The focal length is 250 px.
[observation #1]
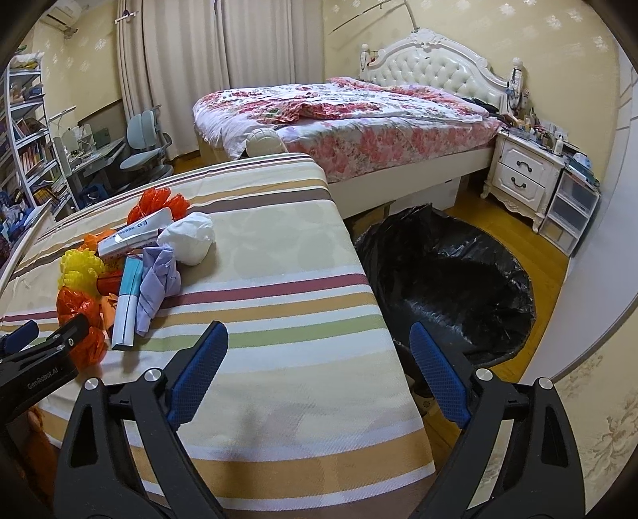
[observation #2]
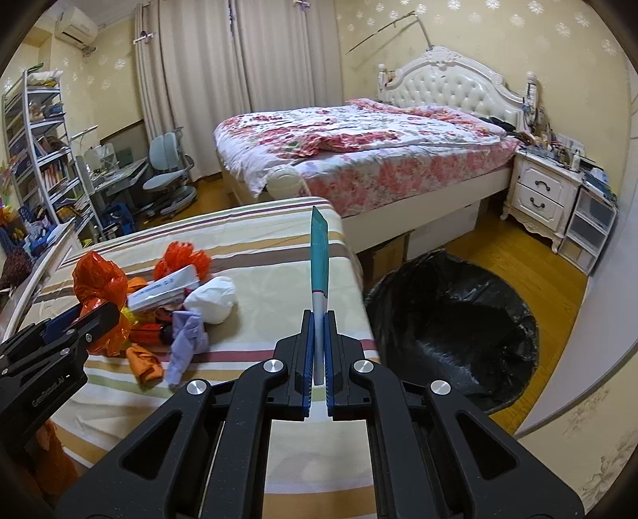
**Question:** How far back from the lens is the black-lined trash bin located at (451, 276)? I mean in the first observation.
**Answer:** 0.370 m

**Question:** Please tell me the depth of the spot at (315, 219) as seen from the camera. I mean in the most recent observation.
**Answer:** 0.142 m

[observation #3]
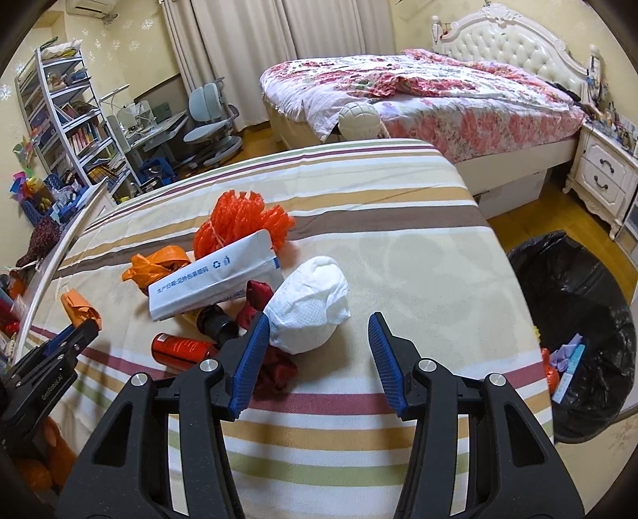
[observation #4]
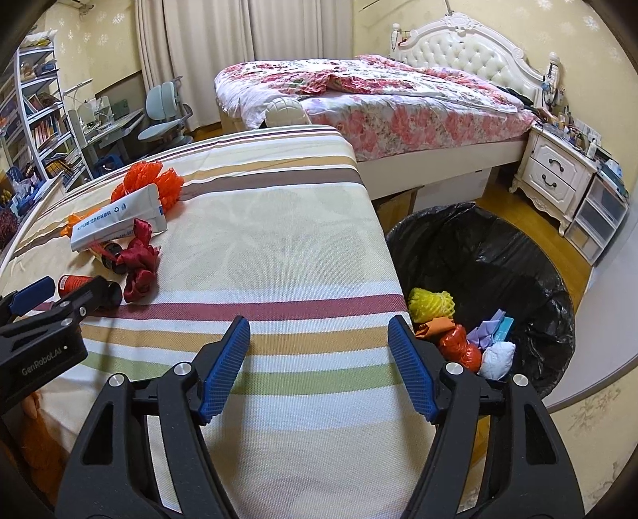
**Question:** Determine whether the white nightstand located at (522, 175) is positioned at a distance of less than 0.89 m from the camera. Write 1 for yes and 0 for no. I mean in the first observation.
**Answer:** 0

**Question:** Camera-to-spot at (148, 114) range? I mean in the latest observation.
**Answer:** 1.688 m

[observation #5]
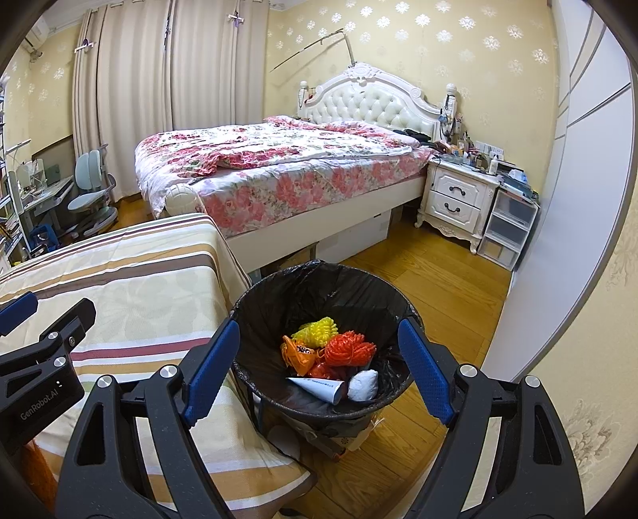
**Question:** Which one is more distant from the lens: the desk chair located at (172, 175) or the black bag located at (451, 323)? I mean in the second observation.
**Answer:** The desk chair

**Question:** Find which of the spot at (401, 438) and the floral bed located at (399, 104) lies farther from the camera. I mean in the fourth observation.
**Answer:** The floral bed located at (399, 104)

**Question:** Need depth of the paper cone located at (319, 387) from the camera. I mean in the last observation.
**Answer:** 0.319 m

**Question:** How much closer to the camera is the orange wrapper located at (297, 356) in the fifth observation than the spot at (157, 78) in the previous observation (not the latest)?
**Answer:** 1.239 m

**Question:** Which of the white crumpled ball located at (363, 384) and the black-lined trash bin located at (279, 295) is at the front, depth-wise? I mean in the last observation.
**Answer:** The white crumpled ball

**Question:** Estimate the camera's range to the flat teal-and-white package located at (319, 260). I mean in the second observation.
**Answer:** 0.130 m

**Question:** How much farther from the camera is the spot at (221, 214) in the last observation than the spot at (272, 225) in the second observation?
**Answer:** 0.325 m

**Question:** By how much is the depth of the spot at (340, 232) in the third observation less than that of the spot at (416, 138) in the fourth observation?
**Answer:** 0.531 m

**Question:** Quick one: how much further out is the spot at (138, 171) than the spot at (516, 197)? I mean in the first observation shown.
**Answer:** 0.762 m

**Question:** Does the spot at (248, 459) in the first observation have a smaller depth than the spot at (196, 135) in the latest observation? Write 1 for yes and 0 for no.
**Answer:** 1

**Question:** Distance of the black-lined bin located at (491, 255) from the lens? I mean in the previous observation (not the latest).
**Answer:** 0.293 m

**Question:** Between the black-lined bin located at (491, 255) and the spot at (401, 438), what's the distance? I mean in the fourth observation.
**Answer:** 0.306 m

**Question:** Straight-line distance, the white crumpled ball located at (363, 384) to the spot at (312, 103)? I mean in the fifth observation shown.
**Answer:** 2.972 m

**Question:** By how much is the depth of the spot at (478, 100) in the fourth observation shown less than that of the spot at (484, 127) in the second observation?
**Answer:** 0.352 m

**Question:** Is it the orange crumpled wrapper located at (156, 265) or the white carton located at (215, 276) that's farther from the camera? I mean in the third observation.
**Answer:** The orange crumpled wrapper

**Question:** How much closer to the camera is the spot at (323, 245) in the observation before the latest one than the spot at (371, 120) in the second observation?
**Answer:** 1.080 m

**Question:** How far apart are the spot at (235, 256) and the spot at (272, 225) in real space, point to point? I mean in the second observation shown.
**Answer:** 0.088 m

